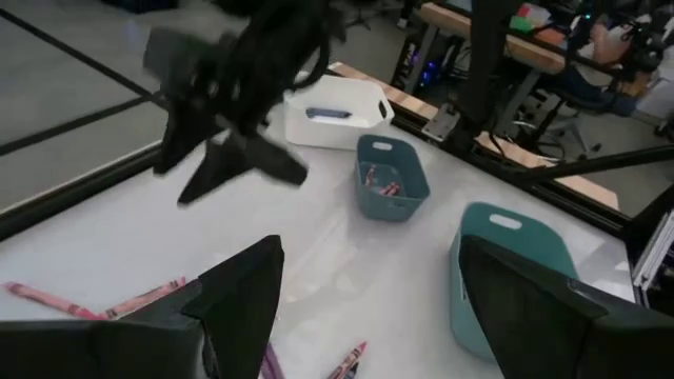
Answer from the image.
Is the gripper to the left of the pink crayon at (17,288) in the image?
A) Yes
B) No
B
Please report the distance between the lens and the pink crayon at (17,288).
A) 57 inches
B) 21 inches
C) 35 inches
D) 13 inches
D
